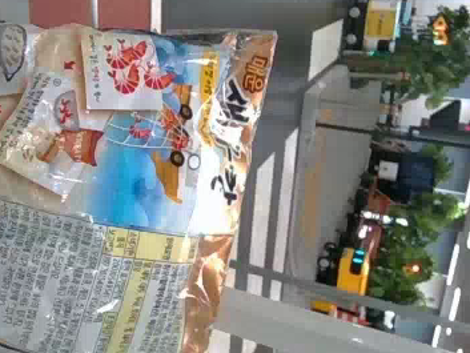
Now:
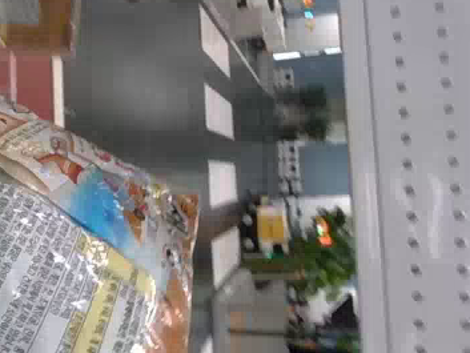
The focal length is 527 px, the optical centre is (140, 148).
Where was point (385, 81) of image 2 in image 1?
out of view
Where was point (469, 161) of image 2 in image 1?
out of view
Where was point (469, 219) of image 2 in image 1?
out of view
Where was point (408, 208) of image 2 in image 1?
out of view
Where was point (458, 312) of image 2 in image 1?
out of view
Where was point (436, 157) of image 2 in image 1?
out of view
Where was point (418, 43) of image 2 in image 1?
out of view
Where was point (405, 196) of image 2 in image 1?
out of view
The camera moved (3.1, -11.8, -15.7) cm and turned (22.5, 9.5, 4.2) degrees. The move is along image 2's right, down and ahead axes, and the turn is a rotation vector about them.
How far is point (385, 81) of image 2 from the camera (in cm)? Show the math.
Same point in image 1: out of view, so can't triangulate
Estimated depth ≈ 30.9 cm
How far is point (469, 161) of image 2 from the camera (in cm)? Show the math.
Same point in image 1: out of view, so can't triangulate
Estimated depth ≈ 29.1 cm
